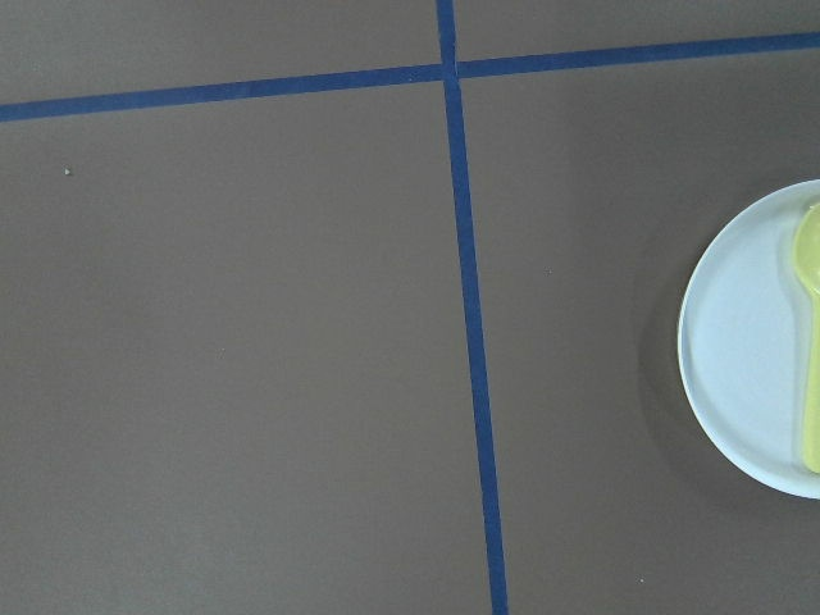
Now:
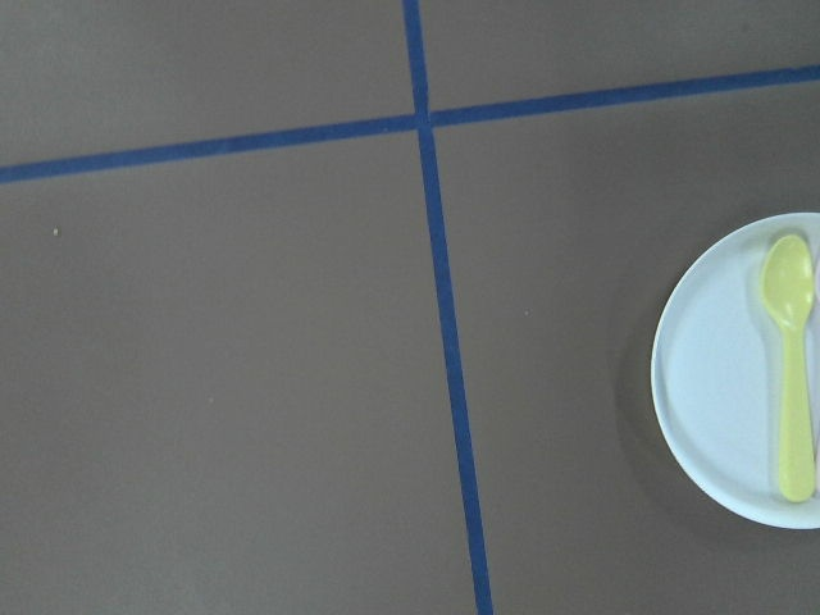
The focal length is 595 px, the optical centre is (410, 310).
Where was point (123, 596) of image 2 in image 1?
[148, 491]
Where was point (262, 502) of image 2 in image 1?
[293, 407]
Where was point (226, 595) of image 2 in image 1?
[251, 497]
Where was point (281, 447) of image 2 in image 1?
[315, 353]
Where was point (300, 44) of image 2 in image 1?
out of view
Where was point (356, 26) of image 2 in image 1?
out of view
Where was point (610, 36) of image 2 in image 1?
out of view
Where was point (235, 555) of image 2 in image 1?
[262, 458]
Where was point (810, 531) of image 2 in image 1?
out of view
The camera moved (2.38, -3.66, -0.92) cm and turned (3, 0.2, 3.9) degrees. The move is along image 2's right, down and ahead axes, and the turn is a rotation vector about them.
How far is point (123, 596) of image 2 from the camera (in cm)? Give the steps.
Same point in image 1: (148, 491)
Lens distortion: small
With the camera's turn undone = (148, 491) rotated by (-3, -0.2, -3.9) degrees = (155, 544)
Shift in y = 544 - 596 = -52 px
Pixels from centre = 544 - 310 = 234 px
Depth = (focal length * move down - pixels from centre * move ahead) / shift = (595 * (-3.66) - 234 * (-0.92)) / (-52) = (-2177.7 - (-215.28)) / (-52) = -1962.42 / (-52) = 37.7 cm
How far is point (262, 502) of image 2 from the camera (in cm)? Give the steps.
Same point in image 1: (293, 407)
Lens distortion: small
With the camera's turn undone = (293, 407) rotated by (-3, -0.2, -3.9) degrees = (298, 447)
Shift in y = 447 - 502 = -55 px
Pixels from centre = 447 - 310 = 137 px
Depth = (focal length * move down - pixels from centre * move ahead) / shift = (595 * (-3.66) - 137 * (-0.92)) / (-55) = (-2177.7 - (-126.04)) / (-55) = -2051.66 / (-55) = 37.3 cm
